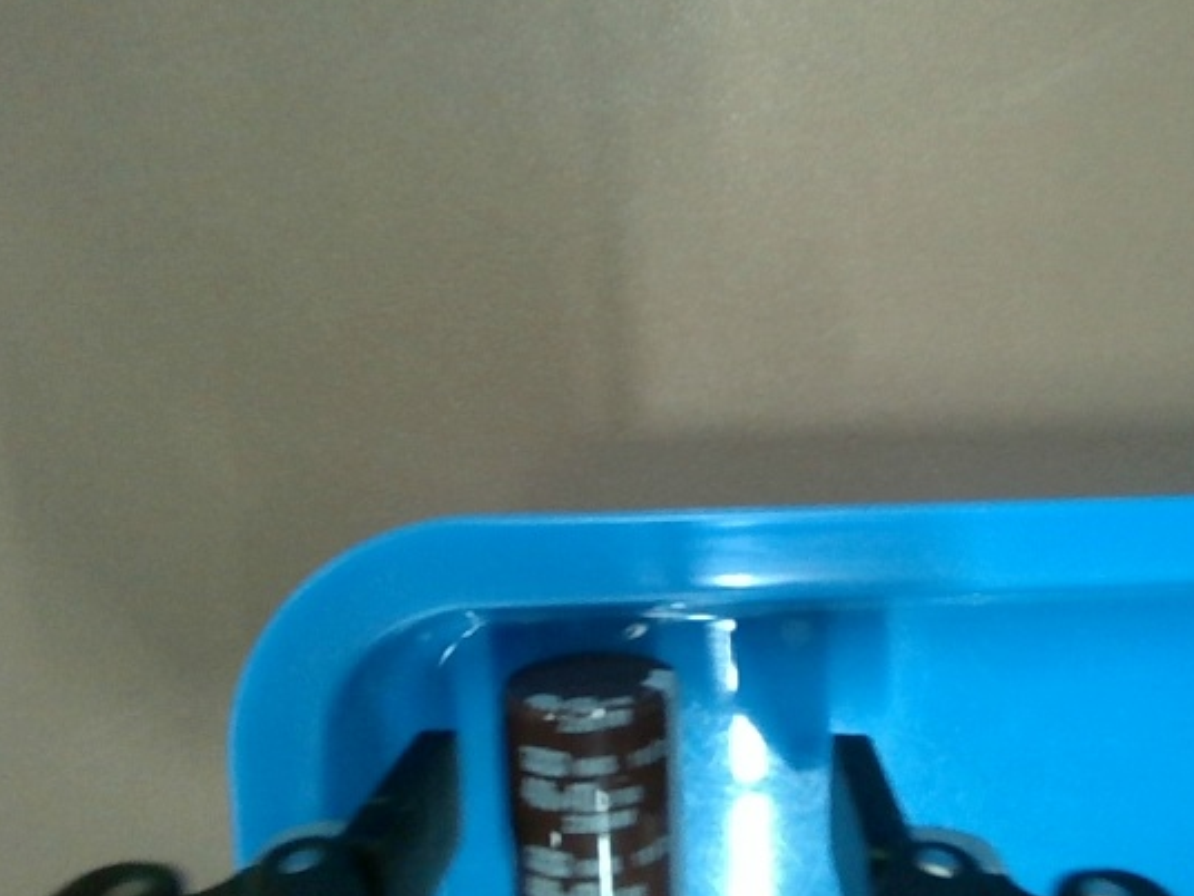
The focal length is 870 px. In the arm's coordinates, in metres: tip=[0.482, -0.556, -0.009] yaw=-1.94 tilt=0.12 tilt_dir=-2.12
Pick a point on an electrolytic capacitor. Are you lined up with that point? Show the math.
Electrolytic capacitor: pixel (593, 819)
Where the gripper would land: (641, 804)
Error right in the image ≈ -0.008 m
Error up in the image ≈ 0.015 m
Image right, in the arm's axes = (cos(yaw), sin(yaw)) = (cos(-1.94), sin(-1.94)) = (-0.361, -0.933)
Image up, in the arm's axes = (-sin(yaw), cos(yaw)) = (0.933, -0.361)
Move = error right · image right + error up · image up = -0.008 · (-0.361, -0.933) + 0.015 · (0.933, -0.361) = (0.017, 0.002) m
Target = tip + move = (0.482, -0.556) + (0.017, 0.002) = (0.499, -0.554) m
Length of the move = √(0.017² + 0.002²) = 0.017 m
Lined up (within 0.02 m)? 0.017 < 0.02, so yes
